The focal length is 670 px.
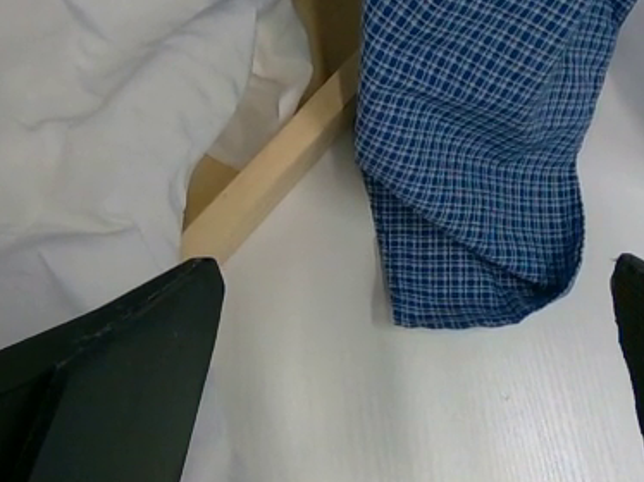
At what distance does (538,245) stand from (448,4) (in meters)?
0.162

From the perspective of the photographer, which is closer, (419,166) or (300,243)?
(419,166)

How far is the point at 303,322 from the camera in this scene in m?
0.374

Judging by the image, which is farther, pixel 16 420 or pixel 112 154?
pixel 112 154

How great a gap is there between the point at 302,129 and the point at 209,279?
21.0 centimetres

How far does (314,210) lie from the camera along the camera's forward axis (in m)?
0.390

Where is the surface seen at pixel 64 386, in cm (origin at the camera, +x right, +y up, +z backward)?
(-3.3, -1.8, -9.2)

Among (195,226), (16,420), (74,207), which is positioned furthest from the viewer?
(195,226)

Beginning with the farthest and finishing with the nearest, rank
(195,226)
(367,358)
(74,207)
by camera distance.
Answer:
1. (367,358)
2. (195,226)
3. (74,207)

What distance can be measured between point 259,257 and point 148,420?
0.861 ft

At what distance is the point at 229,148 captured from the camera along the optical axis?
0.367m

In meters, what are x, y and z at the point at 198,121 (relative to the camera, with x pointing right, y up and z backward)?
(-0.053, 0.052, -0.297)

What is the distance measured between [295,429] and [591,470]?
166 millimetres

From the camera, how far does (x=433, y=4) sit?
0.274 meters

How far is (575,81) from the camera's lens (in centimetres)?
34.0

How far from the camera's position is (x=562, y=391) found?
1.239 feet

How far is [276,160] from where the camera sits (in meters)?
0.342

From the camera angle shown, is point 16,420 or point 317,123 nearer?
point 16,420

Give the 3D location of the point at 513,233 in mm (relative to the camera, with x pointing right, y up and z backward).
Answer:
(108, 4, -370)

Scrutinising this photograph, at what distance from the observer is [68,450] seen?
9.3 centimetres

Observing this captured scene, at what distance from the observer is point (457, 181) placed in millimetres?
344

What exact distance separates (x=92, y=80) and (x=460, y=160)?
0.179 metres
